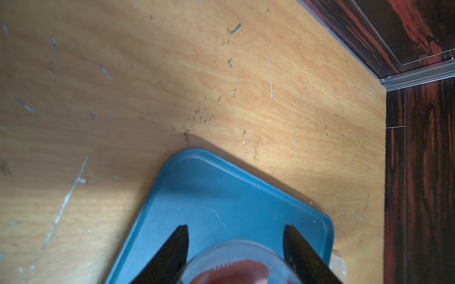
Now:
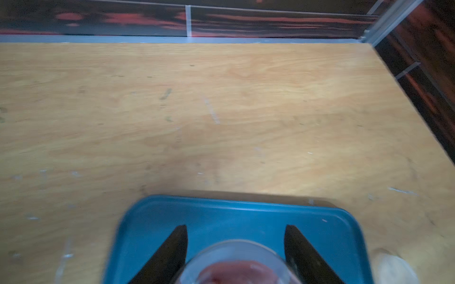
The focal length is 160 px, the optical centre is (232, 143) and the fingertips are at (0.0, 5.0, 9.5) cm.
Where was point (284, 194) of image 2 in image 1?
[297, 190]
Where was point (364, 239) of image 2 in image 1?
[333, 243]
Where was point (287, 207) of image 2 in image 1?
[297, 202]
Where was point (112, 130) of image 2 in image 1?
[165, 38]
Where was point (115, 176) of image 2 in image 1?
[158, 103]
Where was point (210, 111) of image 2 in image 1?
[269, 79]
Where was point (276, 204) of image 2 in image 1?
[291, 197]
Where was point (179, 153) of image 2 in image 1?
[231, 110]
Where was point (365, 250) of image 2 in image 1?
[330, 250]
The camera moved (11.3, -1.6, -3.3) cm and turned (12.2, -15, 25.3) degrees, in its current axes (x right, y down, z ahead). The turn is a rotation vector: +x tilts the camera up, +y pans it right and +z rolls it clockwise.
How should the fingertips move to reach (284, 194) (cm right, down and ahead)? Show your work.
In image 1: (297, 190)
Lens distortion: small
Without the rotation = (297, 190) rotated by (-12.2, 15, -25.3) degrees = (387, 189)
Parallax in x = 387 − 284 = 103 px
Pixels from centre = 387 − 232 = 155 px
Depth = (focal length × move right − pixels from centre × move ahead) / parallax = (160 × 11.3 − 155 × (-3.3)) / 103 = (1808 − (-511.5)) / 103 = 2319.5 / 103 = 22.5 cm
Right of the camera ≈ 7.2 cm
Down from the camera ≈ 6.7 cm
From the fingertips = (right, down, depth) − fingertips = (7.2, 6.7, 22.5) − (0.0, 5.0, 9.5) = (7.2, 1.7, 13.0) cm
If I closed now, would that point be between the fingertips? no
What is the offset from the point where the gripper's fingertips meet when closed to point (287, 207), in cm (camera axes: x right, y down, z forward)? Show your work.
In image 1: (297, 202)
Lens distortion: small
Without the rotation = (297, 202) rotated by (-12.2, 15, -25.3) degrees = (397, 204)
Parallax in x = 397 − 287 = 110 px
Pixels from centre = 397 − 232 = 165 px
Depth = (focal length × move right − pixels from centre × move ahead) / parallax = (160 × 11.3 − 165 × (-3.3)) / 110 = (1808 − (-544.5)) / 110 = 2352.5 / 110 = 21.4 cm
Right of the camera ≈ 7.3 cm
Down from the camera ≈ 8.0 cm
From the fingertips = (right, down, depth) − fingertips = (7.3, 8.0, 21.4) − (0.0, 5.0, 9.5) = (7.3, 3.0, 11.9) cm
If I closed now, would that point be between the fingertips? no
